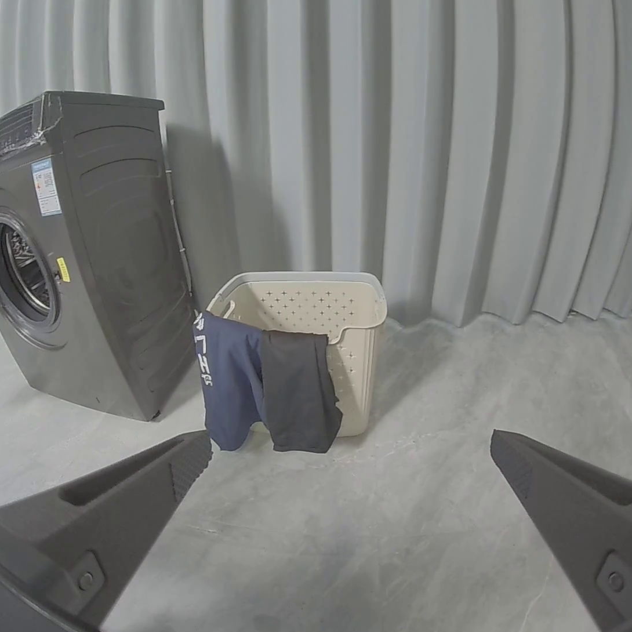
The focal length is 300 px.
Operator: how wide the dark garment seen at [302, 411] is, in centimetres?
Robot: 13.8 centimetres
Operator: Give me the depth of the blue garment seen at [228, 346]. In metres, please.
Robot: 0.544 metres
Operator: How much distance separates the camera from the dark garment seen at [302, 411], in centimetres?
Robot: 55.8 centimetres
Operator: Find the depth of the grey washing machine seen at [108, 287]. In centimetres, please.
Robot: 58.2 centimetres
